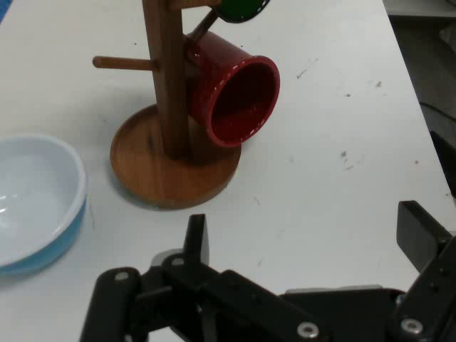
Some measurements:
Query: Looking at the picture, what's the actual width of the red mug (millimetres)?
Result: It's about 97 millimetres across.
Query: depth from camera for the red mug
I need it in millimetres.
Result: Somewhere near 493 millimetres.
